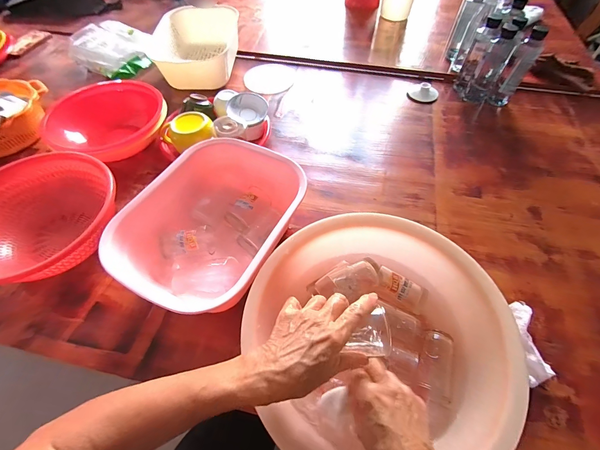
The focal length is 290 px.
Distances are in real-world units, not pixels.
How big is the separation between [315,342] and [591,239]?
55.8 centimetres

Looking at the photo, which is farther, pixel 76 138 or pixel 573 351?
pixel 76 138

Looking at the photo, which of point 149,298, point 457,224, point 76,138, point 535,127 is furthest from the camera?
point 535,127

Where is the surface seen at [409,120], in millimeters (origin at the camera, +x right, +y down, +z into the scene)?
(277, -264, 727)

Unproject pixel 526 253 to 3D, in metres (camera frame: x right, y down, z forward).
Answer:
(0.411, 0.051, 0.524)

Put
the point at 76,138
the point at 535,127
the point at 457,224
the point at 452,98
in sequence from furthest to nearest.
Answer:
the point at 452,98 → the point at 535,127 → the point at 76,138 → the point at 457,224

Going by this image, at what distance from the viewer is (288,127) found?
0.726m

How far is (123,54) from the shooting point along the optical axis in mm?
846

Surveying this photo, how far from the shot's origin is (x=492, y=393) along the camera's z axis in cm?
33.0

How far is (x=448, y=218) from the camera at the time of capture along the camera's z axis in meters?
0.559

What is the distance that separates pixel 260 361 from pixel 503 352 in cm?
28.7

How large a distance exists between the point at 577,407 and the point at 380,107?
0.696m

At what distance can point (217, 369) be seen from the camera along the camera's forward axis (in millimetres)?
274

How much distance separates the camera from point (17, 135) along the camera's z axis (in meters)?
0.668

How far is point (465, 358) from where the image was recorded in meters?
0.383

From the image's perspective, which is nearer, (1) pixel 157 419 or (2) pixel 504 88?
(1) pixel 157 419

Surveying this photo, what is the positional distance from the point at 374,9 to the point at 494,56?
1.915ft

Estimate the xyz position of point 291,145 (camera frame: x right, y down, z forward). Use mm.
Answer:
(-20, -186, 678)

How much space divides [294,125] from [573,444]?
74.1 cm

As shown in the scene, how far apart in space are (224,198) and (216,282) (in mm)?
151

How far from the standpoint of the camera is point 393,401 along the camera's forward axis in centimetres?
28.1

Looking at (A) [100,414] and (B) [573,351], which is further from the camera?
(B) [573,351]

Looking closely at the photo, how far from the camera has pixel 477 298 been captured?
0.383 metres
